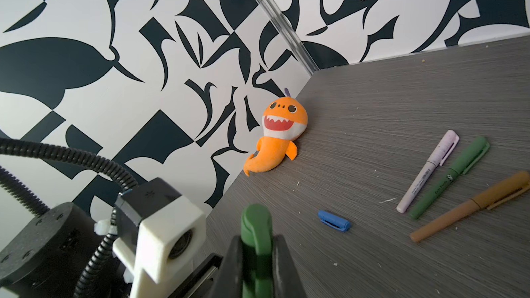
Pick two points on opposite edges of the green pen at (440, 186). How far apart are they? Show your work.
Physical span ≈ 13.6 cm
Endpoints: (411, 218), (486, 139)
Span in pixels = √((486 − 411)² + (218 − 139)²) = 109 px
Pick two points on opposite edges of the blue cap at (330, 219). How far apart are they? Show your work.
Physical span ≈ 5.4 cm
Endpoints: (318, 214), (349, 228)
Span in pixels = √((349 − 318)² + (228 − 214)²) = 34 px
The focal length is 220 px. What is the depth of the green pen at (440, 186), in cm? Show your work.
Depth = focal length × physical span ÷ span in pixels = 220 × 13.6 ÷ 109 = 27.4 cm
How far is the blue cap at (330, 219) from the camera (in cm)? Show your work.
Depth = focal length × physical span ÷ span in pixels = 220 × 5.4 ÷ 34 = 34.9 cm
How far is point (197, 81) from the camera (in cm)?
69.3
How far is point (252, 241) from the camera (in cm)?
8.4
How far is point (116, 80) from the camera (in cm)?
59.9
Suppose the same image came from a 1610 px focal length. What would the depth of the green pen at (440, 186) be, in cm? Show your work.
Depth = focal length × physical span ÷ span in pixels = 1610 × 13.6 ÷ 109 = 200.9 cm
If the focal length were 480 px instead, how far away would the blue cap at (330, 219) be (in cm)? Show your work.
Depth = focal length × physical span ÷ span in pixels = 480 × 5.4 ÷ 34 = 76.2 cm
